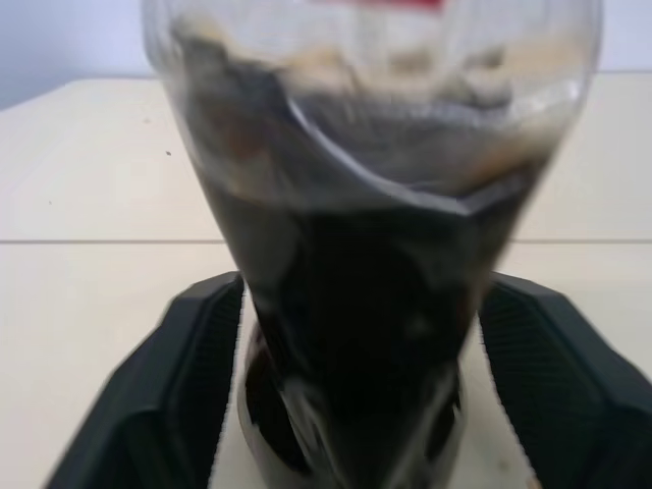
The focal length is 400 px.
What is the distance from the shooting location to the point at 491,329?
8.7 centimetres

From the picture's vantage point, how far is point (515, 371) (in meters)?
0.08

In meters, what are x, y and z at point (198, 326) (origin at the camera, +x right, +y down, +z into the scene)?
(-0.022, 0.014, 0.069)

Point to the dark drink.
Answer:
(358, 336)

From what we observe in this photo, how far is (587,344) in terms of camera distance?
65 mm

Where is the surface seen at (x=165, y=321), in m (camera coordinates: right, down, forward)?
(-0.028, 0.013, 0.069)

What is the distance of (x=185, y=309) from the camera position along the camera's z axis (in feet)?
0.24

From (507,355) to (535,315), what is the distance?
1.2cm

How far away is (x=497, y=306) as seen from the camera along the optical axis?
85 millimetres

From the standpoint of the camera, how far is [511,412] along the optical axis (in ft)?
0.25

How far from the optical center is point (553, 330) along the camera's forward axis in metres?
0.07

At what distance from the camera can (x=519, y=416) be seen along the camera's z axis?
0.242ft
